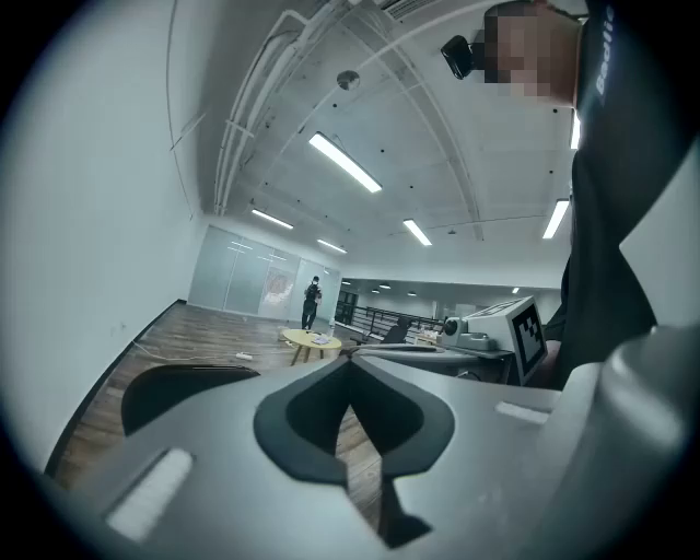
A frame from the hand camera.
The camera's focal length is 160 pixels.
Which is at less depth: the spot at (310, 200) or the spot at (242, 376)? Use a full sentence.
Comparing the spot at (310, 200) with the spot at (242, 376), the nearer to the camera is the spot at (242, 376).
Check which of the spot at (205, 261) and the spot at (492, 225) is farther from the camera. Use a full sentence.
Looking at the spot at (205, 261) and the spot at (492, 225), the one further back is the spot at (205, 261).
Assess if the spot at (448, 246) is at a larger distance from the camera than the spot at (426, 183).
Yes.
How much distance lies between the spot at (458, 263) and the spot at (426, 183), point to point in feet? Use a full sentence.
Taking depth into account, the spot at (458, 263) and the spot at (426, 183) are 7.6 ft apart.
Distance of the spot at (458, 263) from camera < 20 ft?
Yes.
